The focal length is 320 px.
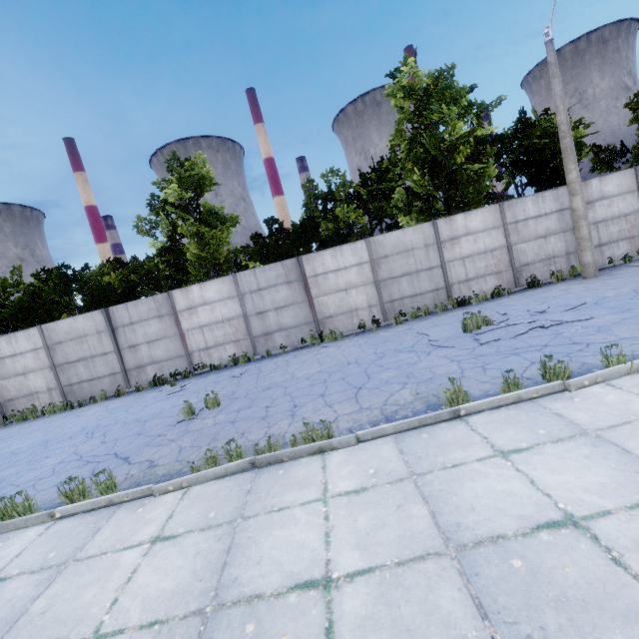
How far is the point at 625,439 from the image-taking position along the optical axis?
10.6 ft

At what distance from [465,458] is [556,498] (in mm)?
931

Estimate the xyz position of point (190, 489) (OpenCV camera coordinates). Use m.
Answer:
(-1.82, 2.40, 4.50)

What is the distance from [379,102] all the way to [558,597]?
92605mm

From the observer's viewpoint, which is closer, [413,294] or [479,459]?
[479,459]

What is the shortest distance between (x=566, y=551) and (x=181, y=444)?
6027 mm

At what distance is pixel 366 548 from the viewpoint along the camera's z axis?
9.07 feet

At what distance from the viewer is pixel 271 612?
7.95ft

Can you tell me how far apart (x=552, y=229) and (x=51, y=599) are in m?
17.5

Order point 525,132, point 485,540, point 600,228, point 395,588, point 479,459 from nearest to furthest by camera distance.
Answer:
point 395,588
point 485,540
point 479,459
point 600,228
point 525,132

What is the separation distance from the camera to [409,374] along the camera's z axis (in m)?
6.78

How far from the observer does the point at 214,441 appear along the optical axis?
5969 millimetres

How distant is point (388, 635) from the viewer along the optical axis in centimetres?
207

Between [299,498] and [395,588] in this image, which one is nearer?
[395,588]

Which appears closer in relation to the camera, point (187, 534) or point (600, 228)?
point (187, 534)

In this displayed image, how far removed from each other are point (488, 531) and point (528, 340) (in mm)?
5497

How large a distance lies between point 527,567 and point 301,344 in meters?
11.4

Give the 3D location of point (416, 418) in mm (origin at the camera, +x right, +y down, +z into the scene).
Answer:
(1373, 1402, 4508)

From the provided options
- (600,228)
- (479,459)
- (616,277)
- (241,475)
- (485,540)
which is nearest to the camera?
(485,540)

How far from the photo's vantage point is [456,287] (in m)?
13.7

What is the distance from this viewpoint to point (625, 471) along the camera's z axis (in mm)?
2854

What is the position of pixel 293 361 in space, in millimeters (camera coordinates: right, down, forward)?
(-924, 1482, 11156)

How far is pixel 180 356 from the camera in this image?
13984 millimetres
